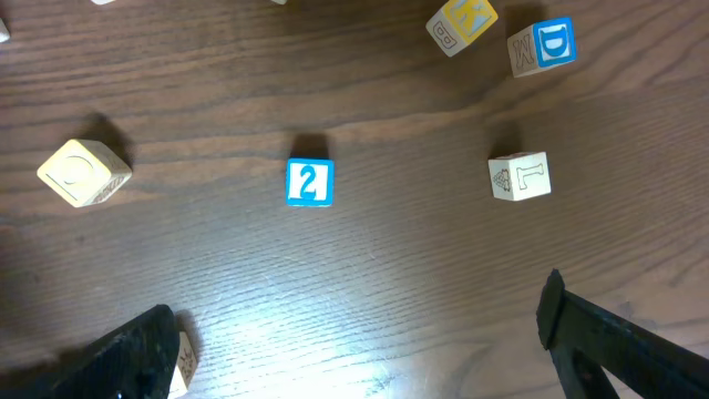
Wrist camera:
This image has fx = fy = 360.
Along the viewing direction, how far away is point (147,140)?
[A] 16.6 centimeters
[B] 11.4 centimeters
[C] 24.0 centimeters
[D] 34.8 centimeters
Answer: C
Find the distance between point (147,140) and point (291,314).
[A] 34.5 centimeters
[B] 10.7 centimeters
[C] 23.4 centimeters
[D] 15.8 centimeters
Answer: D
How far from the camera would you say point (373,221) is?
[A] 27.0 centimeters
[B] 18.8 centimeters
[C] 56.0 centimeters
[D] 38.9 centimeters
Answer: A
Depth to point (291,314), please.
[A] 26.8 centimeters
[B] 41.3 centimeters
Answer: A
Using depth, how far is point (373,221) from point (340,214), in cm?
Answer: 2.6 centimeters
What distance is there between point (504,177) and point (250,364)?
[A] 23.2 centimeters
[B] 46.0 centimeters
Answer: A
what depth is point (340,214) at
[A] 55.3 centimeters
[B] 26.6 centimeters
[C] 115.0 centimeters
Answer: B
